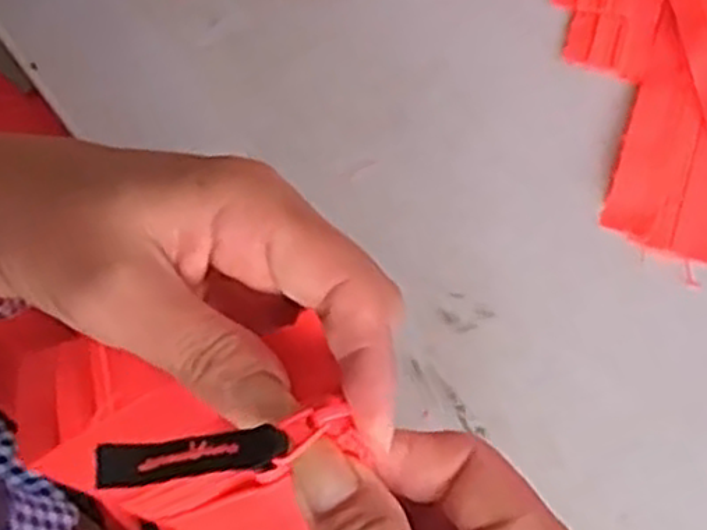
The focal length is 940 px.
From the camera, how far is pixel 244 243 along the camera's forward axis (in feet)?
0.82

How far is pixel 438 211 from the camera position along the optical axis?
0.49 metres

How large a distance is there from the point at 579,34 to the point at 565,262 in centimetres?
13.9

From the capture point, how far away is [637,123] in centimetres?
50.0

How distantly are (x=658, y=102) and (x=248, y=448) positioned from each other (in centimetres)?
35.5

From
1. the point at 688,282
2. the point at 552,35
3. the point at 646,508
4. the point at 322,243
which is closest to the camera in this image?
the point at 322,243

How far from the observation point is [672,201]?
0.48 m

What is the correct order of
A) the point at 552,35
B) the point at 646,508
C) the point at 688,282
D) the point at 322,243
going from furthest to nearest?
the point at 552,35 → the point at 688,282 → the point at 646,508 → the point at 322,243

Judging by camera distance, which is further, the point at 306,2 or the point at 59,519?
the point at 306,2

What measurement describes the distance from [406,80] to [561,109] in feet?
0.29

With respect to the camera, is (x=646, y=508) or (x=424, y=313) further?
(x=424, y=313)

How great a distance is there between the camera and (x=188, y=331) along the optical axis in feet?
0.82

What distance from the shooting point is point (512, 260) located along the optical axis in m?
0.48

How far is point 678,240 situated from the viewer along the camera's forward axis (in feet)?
1.57

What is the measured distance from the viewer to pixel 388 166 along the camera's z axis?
0.50 metres

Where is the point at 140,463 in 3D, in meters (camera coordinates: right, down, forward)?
(-0.052, 0.049, 0.240)

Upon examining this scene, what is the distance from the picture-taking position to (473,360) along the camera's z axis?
466 mm

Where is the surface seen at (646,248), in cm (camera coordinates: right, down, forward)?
(15.2, -0.8, 47.8)

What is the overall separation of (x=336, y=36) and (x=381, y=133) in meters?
0.07

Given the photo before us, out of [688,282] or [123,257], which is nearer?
[123,257]

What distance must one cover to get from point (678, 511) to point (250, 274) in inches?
10.59

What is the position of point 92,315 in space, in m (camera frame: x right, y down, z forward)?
(-0.067, 0.013, 0.250)

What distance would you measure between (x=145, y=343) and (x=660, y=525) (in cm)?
27.8
